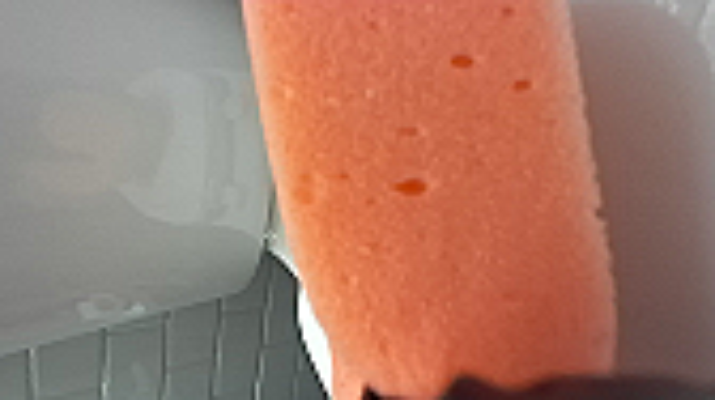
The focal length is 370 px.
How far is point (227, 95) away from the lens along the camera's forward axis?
37.4 cm

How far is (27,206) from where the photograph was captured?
11.93 inches

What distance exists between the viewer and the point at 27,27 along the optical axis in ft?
0.936

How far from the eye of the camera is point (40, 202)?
307mm

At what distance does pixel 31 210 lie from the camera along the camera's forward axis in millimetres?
305

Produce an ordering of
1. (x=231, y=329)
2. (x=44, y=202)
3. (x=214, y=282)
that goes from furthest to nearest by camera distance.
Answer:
(x=231, y=329), (x=214, y=282), (x=44, y=202)

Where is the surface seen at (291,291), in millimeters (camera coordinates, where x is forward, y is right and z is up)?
(684, -103, -162)

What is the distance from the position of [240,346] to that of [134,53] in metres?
0.495

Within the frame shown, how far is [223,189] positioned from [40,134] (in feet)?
0.504

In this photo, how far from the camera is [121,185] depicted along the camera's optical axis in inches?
13.30

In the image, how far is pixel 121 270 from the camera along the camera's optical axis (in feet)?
1.176

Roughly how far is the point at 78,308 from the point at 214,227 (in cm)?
14.4

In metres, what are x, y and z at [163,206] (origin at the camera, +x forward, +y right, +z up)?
(0.361, -0.179, -0.003)

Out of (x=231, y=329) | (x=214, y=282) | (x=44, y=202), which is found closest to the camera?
(x=44, y=202)

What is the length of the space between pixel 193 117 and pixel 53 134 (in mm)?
112

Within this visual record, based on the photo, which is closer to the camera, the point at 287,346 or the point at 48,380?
the point at 48,380

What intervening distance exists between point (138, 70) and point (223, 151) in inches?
4.00

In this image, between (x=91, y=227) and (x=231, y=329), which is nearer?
(x=91, y=227)

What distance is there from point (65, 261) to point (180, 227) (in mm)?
98

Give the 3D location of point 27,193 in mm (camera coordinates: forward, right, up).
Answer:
(301, -261, 8)

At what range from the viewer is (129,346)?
0.550m

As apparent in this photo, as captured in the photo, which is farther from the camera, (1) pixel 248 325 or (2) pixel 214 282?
(1) pixel 248 325

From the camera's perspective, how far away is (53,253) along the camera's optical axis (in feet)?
1.056
